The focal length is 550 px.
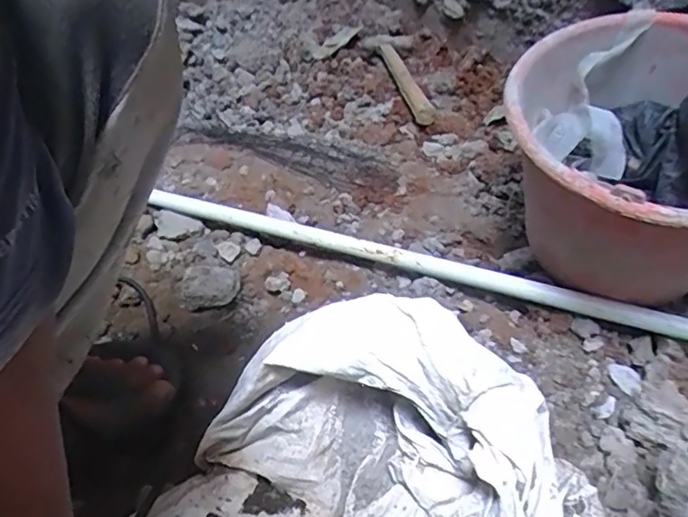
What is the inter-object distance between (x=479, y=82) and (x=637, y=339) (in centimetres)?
53.1

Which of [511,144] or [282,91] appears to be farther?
[282,91]

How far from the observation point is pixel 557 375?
0.568 m

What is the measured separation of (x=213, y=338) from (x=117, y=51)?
0.405m

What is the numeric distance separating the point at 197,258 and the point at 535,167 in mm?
424

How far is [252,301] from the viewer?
65.8 cm

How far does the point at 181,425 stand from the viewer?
1.800 ft

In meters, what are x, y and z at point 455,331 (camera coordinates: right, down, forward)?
(0.086, 0.057, 0.427)

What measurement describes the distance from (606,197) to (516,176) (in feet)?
0.976

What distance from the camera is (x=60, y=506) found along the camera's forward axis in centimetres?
26.3

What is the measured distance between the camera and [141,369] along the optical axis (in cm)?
56.4

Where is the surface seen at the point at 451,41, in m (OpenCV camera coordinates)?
(0.201, -0.404, 1.025)

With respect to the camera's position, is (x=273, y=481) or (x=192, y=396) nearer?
(x=273, y=481)

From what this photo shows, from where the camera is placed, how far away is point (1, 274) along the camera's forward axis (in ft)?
0.754

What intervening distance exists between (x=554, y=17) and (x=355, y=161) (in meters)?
0.382

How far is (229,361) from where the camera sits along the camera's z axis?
60.5 centimetres

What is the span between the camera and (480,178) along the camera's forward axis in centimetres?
74.7

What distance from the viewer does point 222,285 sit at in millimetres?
632

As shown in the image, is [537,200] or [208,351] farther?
[208,351]

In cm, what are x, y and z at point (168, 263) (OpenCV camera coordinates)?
(-22.2, 0.6, 69.5)

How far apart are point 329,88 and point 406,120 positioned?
17.7 centimetres

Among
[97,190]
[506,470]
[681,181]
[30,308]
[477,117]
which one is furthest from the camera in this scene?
[477,117]

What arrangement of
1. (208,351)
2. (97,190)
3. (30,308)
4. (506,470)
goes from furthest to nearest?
(208,351)
(506,470)
(97,190)
(30,308)
